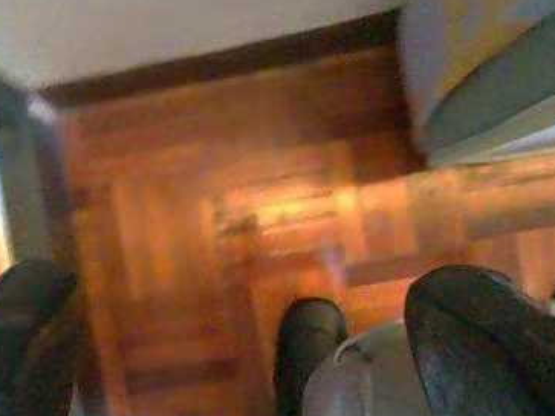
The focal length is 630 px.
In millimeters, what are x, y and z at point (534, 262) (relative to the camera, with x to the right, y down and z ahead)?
(258, 56, 663)

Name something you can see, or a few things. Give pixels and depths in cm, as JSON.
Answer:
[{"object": "parquet floor", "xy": [199, 260], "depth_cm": 65.2}]

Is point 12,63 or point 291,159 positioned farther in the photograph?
point 291,159

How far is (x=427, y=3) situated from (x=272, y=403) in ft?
1.333

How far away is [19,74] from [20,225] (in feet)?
0.512

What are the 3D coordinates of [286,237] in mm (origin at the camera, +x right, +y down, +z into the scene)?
(8, 32, 654)

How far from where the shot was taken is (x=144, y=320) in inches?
25.56

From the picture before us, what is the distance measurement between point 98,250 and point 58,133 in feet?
0.427

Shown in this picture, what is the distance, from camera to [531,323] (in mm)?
80

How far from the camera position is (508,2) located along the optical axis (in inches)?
15.01

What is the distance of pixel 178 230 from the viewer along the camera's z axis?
65.2 cm

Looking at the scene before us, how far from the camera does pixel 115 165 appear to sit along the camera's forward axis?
25.61 inches

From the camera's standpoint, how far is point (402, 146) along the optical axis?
0.658 metres

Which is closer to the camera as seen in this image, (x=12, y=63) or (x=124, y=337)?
(x=12, y=63)

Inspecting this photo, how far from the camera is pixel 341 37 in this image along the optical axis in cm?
63.1

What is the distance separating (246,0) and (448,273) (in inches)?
16.67

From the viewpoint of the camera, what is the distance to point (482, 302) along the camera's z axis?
0.088 meters
